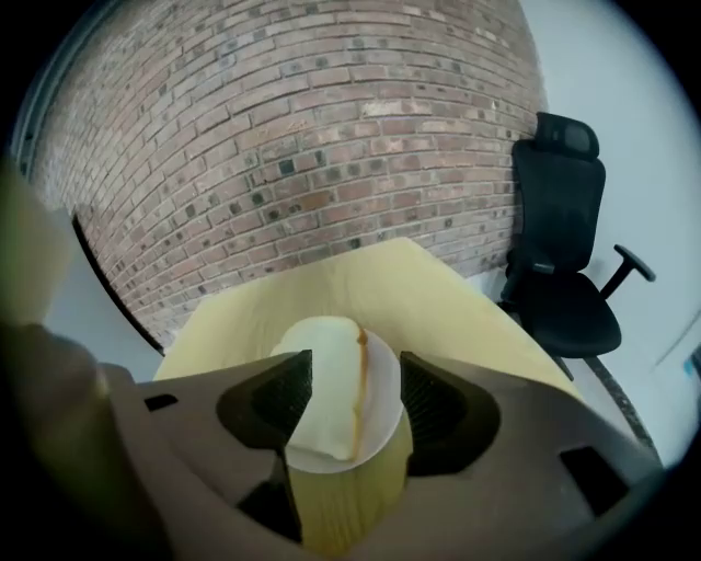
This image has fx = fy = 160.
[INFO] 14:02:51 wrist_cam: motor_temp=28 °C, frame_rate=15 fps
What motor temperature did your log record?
28 °C
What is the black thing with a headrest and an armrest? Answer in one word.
Chair
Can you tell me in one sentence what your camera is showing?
My gripper is reaching toward a slice of bread on a white plate, on a pale yellow table in front of a brick wall, with a black office chair off to the right.
whats closer to the camera the spot at pixel (x=360, y=250) or the white plate at (x=382, y=398)
Tell me briefly.
The white plate at (x=382, y=398).
Say which is more distant from the camera: the spot at pixel (x=289, y=142) or the spot at pixel (x=313, y=290). Tell me briefly.
The more distant is the spot at pixel (x=289, y=142).
How far from the camera would you say the spot at pixel (x=227, y=266) is? Use centimetres. Tell me briefly.
Approximately 57.4 cm.
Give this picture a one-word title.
Bread
